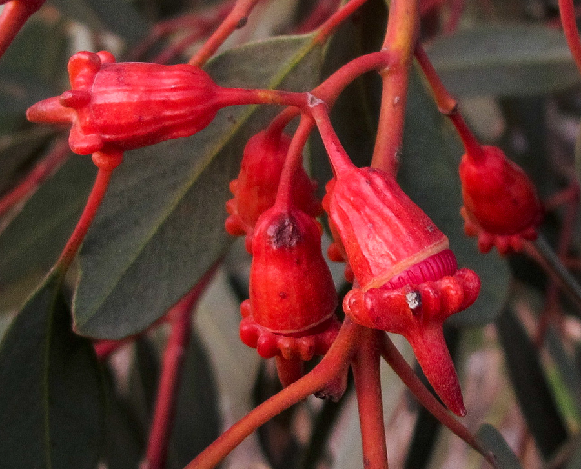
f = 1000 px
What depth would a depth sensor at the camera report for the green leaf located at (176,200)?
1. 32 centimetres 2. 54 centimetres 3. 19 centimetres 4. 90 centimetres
3
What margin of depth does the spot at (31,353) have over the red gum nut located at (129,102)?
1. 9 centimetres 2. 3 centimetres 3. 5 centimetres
3
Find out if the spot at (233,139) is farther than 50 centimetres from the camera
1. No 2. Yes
1
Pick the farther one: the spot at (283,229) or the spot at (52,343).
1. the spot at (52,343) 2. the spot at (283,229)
1
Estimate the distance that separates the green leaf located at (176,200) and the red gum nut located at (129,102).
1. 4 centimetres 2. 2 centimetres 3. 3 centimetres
1
